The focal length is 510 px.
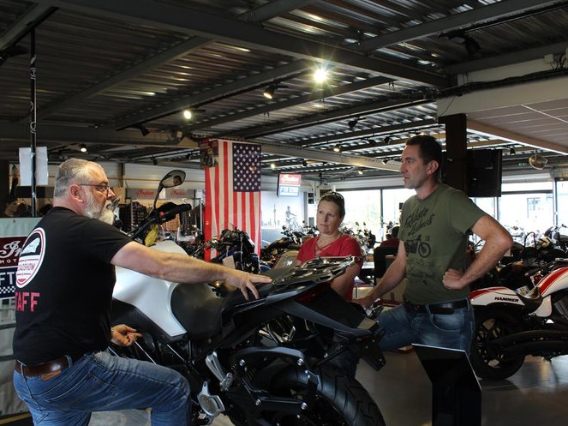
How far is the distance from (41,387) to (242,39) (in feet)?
11.0

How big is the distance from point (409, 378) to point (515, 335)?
3.10 feet

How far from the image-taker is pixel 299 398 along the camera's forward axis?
209 cm

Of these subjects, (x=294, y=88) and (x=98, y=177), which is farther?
(x=294, y=88)

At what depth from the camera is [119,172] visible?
15.7 metres

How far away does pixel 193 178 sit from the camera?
17864mm

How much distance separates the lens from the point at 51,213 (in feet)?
6.61

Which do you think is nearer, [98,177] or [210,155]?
[98,177]

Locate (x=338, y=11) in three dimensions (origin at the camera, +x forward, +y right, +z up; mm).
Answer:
(4473, 480, 1766)

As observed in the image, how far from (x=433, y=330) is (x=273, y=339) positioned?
779mm

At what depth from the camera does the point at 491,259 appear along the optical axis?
227cm

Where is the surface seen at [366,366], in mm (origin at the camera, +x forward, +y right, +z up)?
(4831, 778, -1453)

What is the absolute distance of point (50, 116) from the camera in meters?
8.19

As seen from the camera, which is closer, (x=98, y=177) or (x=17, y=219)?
(x=98, y=177)

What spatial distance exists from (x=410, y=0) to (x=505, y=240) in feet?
9.21

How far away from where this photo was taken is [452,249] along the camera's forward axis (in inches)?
94.8

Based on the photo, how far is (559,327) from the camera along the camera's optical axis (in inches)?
168

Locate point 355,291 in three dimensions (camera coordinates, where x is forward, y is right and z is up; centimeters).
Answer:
(804, 112, -124)

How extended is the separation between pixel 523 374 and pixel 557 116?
414cm

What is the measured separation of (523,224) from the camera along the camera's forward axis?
17.7 m

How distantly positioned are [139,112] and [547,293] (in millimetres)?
6650

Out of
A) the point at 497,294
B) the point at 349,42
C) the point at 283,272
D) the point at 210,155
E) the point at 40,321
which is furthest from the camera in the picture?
the point at 210,155

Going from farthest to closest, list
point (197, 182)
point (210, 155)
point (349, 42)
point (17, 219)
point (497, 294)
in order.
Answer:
point (197, 182)
point (210, 155)
point (349, 42)
point (497, 294)
point (17, 219)
